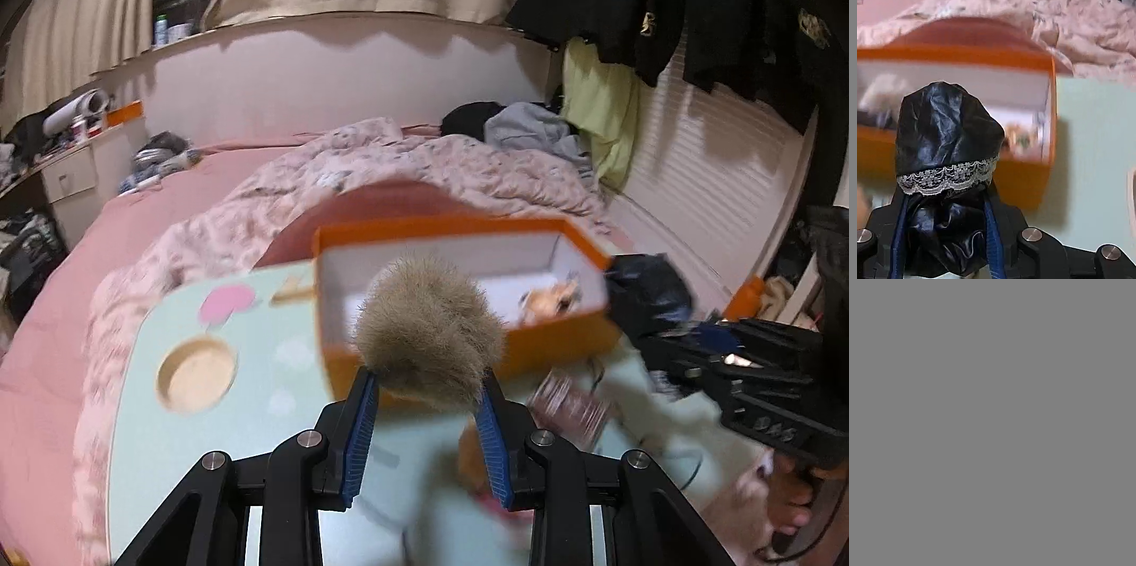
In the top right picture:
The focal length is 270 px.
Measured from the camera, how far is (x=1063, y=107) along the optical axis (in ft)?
0.97

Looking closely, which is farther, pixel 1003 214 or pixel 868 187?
pixel 868 187

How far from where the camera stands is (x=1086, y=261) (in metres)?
0.07

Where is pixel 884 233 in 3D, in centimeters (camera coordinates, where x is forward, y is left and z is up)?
(7.6, 3.4, -3.1)

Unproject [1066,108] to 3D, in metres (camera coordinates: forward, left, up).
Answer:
(0.295, -0.080, 0.034)

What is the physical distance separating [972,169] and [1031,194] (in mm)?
106

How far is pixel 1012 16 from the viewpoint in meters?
0.58

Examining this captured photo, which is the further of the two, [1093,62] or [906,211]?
[1093,62]

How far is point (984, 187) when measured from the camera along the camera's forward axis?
10.2cm

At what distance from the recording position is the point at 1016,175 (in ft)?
0.56

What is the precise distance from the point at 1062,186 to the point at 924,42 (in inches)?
11.14

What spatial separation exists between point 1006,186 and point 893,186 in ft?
0.34

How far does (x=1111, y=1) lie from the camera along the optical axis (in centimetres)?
90.8

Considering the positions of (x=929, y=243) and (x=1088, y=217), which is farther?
(x=1088, y=217)

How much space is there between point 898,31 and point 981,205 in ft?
2.41

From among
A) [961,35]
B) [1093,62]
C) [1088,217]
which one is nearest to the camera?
[1088,217]

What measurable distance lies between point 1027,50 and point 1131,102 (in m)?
0.18

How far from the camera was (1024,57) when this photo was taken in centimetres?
24.6

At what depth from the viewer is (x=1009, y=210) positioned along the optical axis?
0.09 meters

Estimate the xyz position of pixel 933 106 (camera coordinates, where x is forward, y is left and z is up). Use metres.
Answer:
(0.097, 0.024, 0.012)

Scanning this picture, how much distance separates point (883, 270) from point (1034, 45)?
409 mm

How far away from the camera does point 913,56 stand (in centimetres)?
26.3

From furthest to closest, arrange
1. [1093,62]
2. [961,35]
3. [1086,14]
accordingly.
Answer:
[1086,14]
[1093,62]
[961,35]
